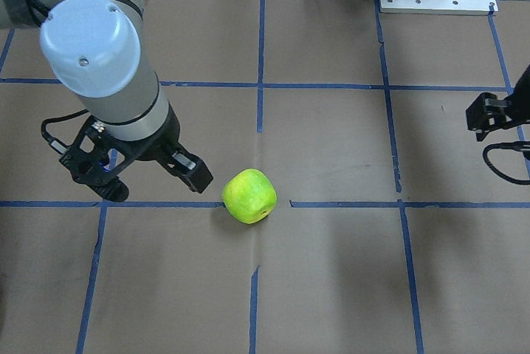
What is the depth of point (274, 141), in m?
0.91
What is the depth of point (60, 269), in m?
0.79
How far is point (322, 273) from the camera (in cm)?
80.2
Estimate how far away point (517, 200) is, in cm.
87.5
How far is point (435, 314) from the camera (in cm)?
77.9
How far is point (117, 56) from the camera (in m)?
0.43
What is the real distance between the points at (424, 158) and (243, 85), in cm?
35.9
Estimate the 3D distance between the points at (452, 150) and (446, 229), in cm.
15.4
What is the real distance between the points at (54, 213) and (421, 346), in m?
0.61
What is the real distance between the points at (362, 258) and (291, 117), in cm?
28.3
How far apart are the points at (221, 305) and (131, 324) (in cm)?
13.2
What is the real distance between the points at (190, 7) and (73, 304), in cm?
59.9
